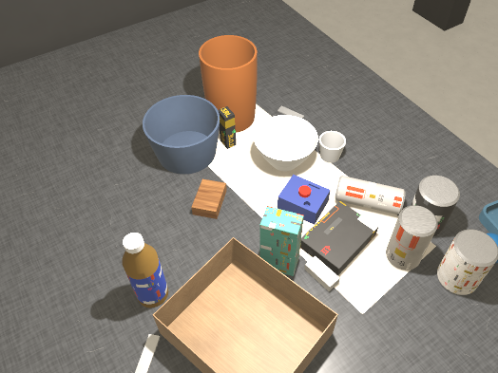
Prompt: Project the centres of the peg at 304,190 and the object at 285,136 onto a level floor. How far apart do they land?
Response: 0.128 metres

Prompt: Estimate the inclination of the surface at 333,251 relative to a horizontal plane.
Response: 0°

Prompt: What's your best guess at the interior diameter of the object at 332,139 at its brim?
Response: 0.051 metres

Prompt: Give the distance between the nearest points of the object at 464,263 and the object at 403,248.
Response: 0.033 metres

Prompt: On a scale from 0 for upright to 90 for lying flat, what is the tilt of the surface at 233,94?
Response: 1°

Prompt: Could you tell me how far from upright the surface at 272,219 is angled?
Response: 90°

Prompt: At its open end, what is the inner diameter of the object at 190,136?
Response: 0.153 metres

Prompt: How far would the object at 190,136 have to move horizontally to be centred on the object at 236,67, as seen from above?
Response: 0.152 metres

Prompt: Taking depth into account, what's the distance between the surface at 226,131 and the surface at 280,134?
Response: 0.123 metres

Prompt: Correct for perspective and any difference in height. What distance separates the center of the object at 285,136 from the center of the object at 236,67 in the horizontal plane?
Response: 0.187 metres

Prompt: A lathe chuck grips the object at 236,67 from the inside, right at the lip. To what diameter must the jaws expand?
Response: 0.114 metres

